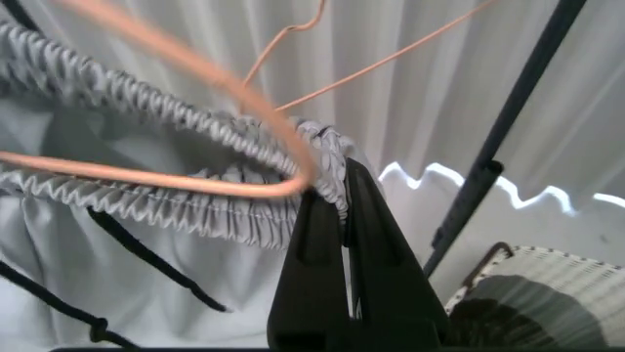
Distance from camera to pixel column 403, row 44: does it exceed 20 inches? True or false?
True
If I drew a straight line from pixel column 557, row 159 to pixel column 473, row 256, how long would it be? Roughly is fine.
Straight line: 18 inches.
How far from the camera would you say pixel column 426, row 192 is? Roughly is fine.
Somewhere near 49 inches.
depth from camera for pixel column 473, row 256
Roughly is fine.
42 inches from the camera.
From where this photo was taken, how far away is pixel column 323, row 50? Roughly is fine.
About 40 inches from the camera.
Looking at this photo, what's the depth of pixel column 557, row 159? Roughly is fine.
The depth is 43 inches.
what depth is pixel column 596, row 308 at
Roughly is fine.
The camera is 26 inches from pixel column 596, row 308.
